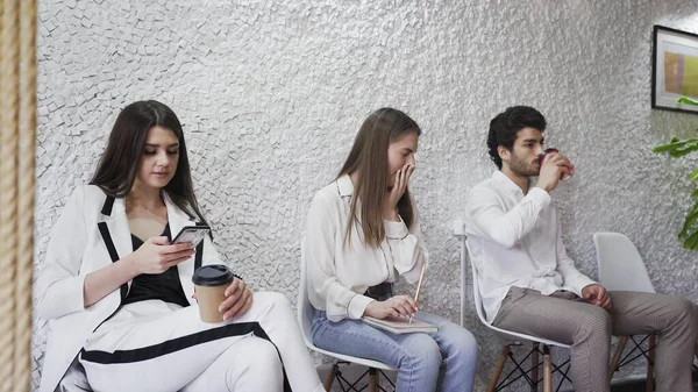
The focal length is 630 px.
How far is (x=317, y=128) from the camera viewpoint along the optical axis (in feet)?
8.07

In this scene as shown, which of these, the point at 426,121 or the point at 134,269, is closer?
the point at 134,269

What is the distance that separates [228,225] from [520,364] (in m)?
1.52

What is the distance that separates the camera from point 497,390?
9.36 feet

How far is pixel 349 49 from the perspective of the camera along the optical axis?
2.53 meters

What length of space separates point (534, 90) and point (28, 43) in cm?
299

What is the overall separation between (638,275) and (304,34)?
6.39ft

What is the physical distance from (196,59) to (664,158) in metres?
2.63

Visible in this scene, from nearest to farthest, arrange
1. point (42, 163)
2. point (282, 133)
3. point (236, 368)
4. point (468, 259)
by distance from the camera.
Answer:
1. point (236, 368)
2. point (42, 163)
3. point (282, 133)
4. point (468, 259)

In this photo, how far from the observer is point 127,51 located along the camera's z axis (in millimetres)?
2105

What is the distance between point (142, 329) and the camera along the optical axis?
1441 millimetres

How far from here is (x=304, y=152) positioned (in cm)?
244

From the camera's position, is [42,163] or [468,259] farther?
[468,259]

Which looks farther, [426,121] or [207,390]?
[426,121]

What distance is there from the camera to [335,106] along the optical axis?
2496 millimetres

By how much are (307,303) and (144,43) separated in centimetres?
104

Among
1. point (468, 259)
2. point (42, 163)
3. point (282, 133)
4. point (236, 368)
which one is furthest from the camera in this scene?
point (468, 259)

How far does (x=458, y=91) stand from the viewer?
9.23 feet

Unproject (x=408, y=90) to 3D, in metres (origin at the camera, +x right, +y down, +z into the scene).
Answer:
(0.25, -0.45, 2.68)

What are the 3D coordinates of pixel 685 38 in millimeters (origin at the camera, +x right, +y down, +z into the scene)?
(1910, -891, 3580)

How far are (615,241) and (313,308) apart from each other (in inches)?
67.5

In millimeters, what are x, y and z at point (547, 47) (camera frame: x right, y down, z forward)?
(973, -731, 3098)

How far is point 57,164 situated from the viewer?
1987 mm
